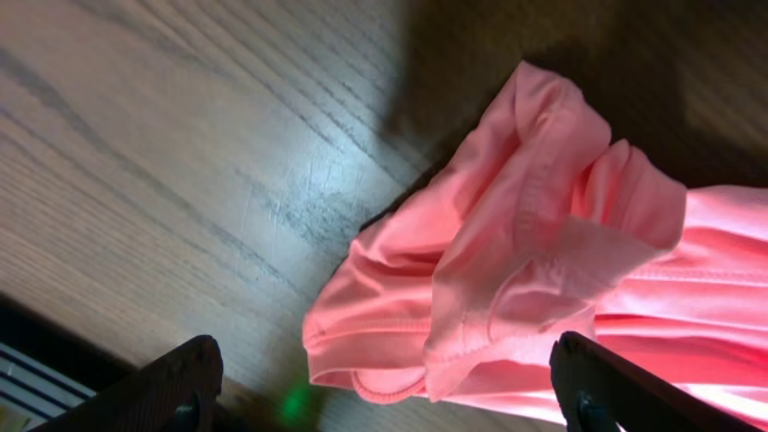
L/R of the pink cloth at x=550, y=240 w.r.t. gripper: right
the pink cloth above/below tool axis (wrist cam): 0.010 m up
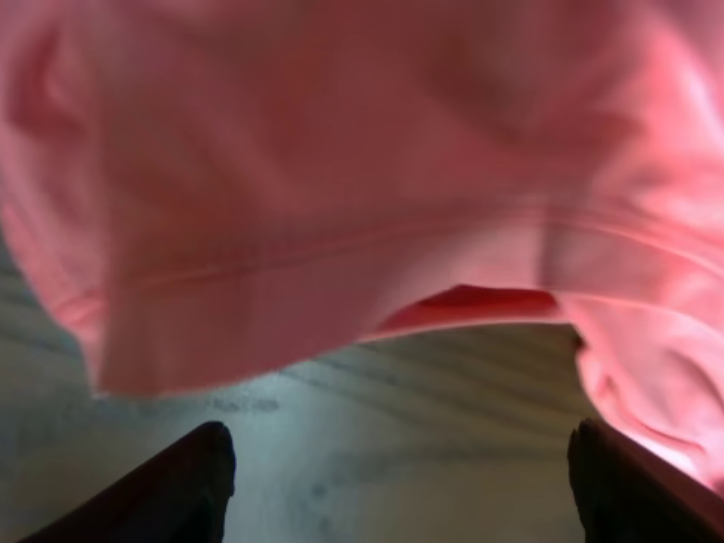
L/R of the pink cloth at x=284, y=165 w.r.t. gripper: left
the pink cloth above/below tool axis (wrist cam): 0.045 m up
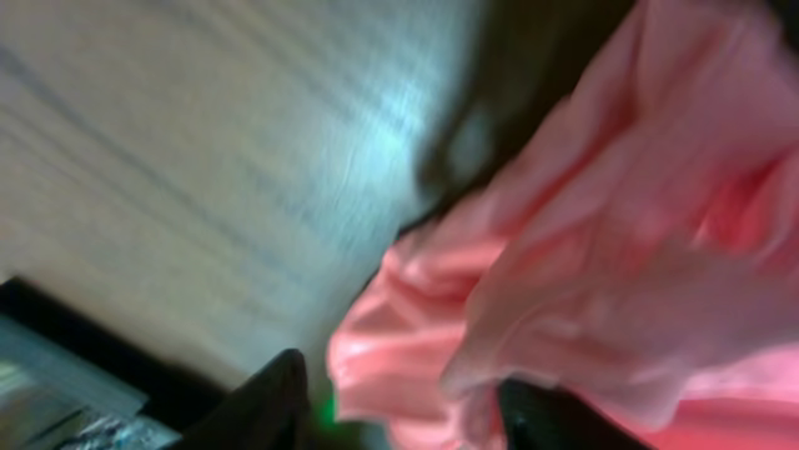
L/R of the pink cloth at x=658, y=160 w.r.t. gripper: right
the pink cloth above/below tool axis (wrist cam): 0.047 m up
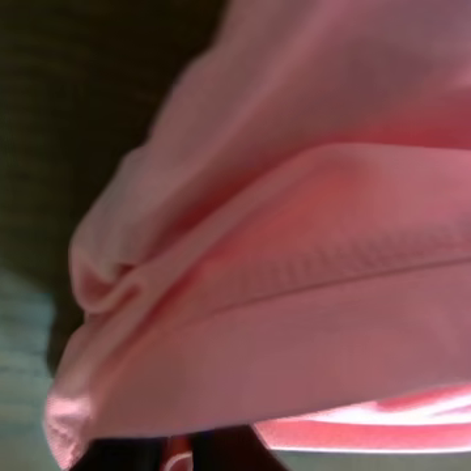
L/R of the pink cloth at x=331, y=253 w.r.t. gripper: right
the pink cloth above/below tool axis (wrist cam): 0.038 m up
